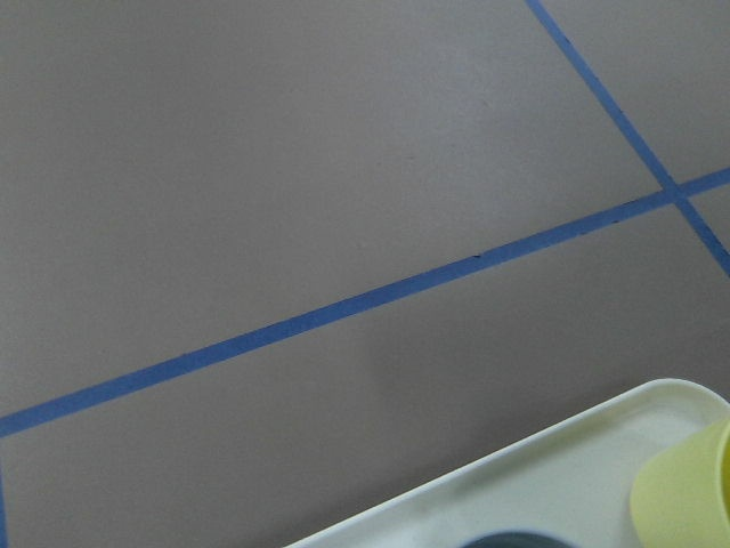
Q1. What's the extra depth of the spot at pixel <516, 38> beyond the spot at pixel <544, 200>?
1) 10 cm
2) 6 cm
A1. 2

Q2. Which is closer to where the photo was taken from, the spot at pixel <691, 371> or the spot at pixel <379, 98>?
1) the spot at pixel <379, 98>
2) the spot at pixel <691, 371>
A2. 2

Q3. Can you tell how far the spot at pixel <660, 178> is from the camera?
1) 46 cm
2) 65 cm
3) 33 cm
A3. 3

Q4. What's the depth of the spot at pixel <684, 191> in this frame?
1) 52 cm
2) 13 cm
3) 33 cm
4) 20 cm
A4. 3

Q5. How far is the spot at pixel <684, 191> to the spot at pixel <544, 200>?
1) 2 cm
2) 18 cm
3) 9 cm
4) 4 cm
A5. 3

